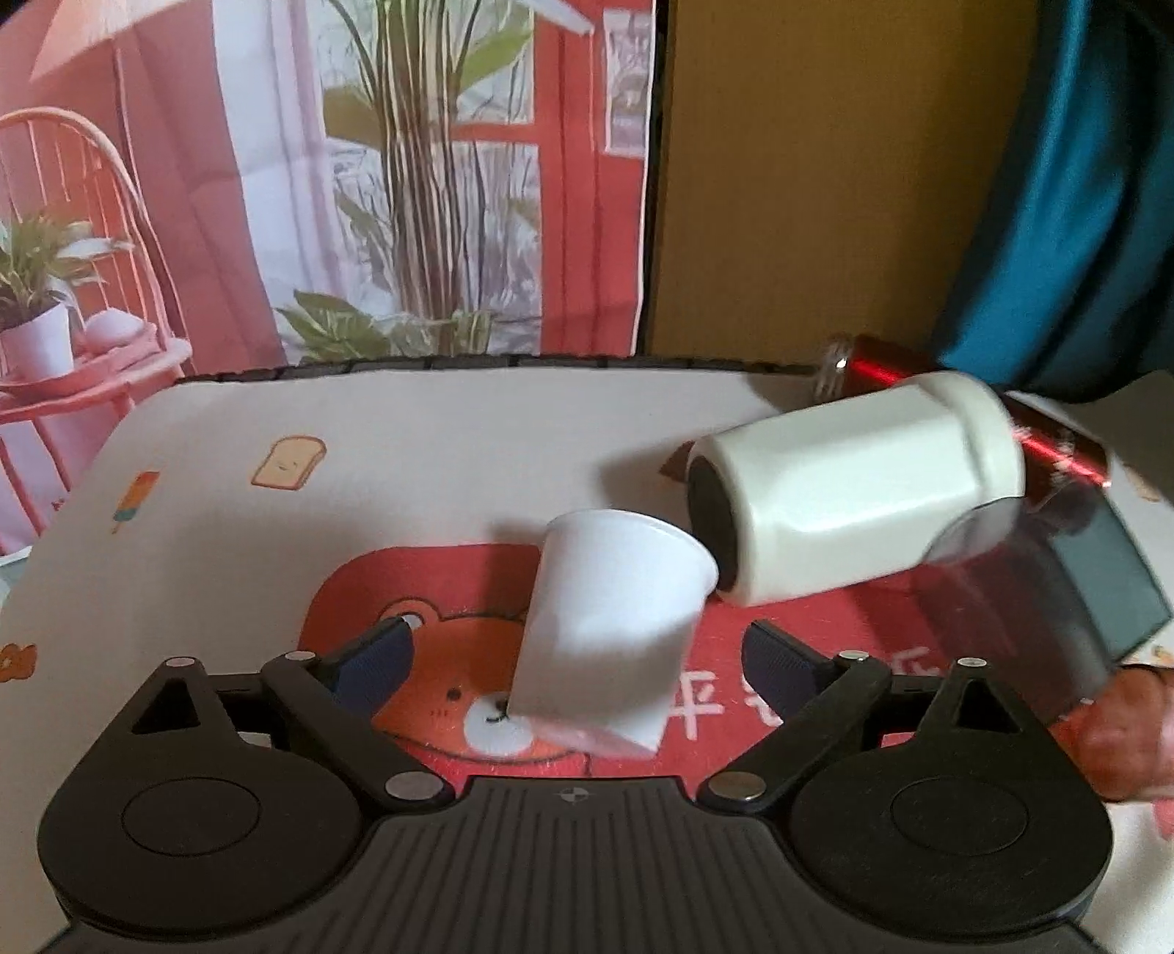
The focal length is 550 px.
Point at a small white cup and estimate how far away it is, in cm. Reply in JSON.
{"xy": [613, 632], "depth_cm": 14.9}
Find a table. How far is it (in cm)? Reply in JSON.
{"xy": [456, 441], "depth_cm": 28.7}
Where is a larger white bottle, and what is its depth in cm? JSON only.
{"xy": [852, 492], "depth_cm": 17.4}
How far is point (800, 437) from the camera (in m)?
0.183
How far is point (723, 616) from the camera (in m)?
0.212
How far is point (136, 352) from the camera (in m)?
0.432
